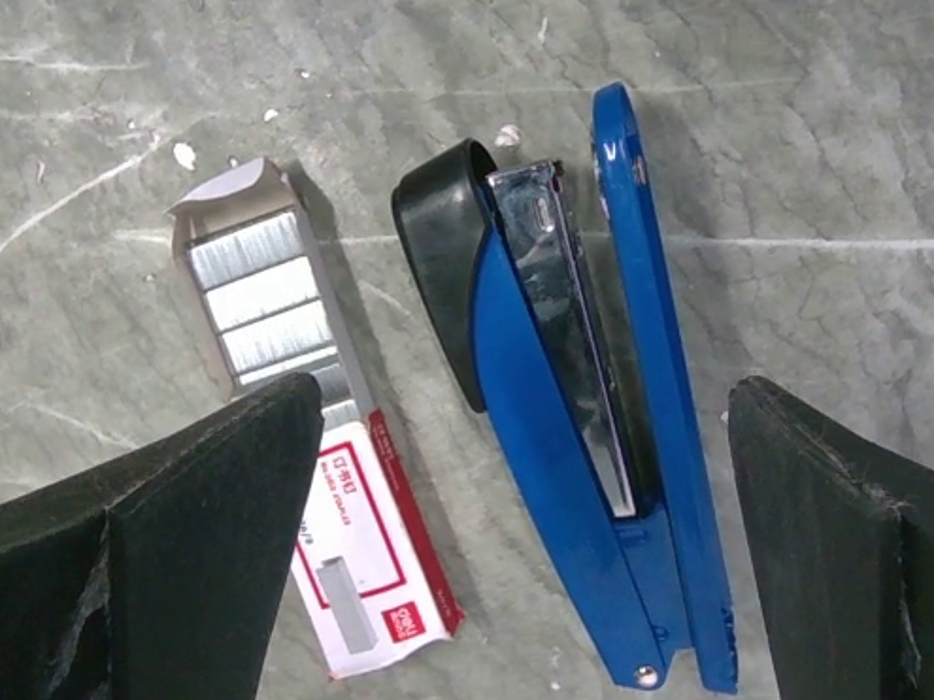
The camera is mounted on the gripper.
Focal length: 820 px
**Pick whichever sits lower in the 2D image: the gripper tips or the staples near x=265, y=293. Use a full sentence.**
The gripper tips are lower in the 2D image.

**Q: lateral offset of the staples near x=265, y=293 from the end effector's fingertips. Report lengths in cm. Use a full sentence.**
To line the gripper up with the staples near x=265, y=293, it needs to move 7.6 centimeters left.

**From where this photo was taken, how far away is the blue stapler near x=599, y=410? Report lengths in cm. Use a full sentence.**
Measured from the camera, the blue stapler near x=599, y=410 is 20.5 centimeters away.

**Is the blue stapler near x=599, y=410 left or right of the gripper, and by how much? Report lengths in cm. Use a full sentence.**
To be in line with the blue stapler near x=599, y=410, the fingertips should slide 1.7 centimeters right.

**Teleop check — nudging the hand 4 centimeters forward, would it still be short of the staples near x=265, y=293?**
Yes.

